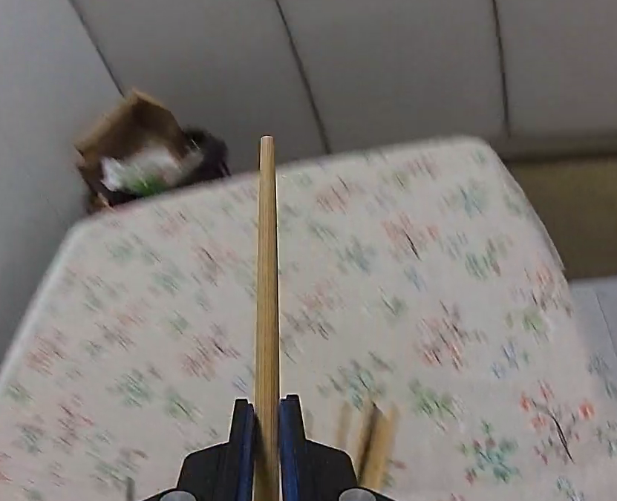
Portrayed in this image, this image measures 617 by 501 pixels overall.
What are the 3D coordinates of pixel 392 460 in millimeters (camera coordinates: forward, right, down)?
(276, 58, 136)

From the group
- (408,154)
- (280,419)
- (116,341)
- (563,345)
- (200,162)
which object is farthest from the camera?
(200,162)

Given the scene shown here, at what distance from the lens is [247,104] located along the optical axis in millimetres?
936

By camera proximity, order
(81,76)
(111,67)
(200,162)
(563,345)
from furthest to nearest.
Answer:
(111,67) > (81,76) > (200,162) > (563,345)

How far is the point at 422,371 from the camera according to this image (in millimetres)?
321

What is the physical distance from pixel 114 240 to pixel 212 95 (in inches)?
19.07

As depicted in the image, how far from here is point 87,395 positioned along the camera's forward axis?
1.255 ft

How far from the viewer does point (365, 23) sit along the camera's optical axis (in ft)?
2.60

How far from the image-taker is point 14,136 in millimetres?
633

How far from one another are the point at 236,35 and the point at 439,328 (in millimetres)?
732

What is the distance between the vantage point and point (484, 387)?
29.6cm

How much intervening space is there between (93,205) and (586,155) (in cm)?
106.8

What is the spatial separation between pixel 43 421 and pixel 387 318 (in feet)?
1.11

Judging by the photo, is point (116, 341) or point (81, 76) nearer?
point (116, 341)

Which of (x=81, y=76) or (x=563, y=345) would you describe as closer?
(x=563, y=345)

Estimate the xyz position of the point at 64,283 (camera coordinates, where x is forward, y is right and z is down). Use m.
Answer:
(0.522, -0.309, 0.036)

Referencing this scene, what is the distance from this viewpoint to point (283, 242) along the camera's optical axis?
0.47 m

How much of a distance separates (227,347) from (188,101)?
0.71m

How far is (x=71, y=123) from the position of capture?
0.78 meters

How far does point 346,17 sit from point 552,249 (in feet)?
2.02

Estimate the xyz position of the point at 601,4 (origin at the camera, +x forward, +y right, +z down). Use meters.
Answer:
(0.670, 0.586, -0.502)

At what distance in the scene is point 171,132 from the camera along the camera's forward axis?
82.5 cm
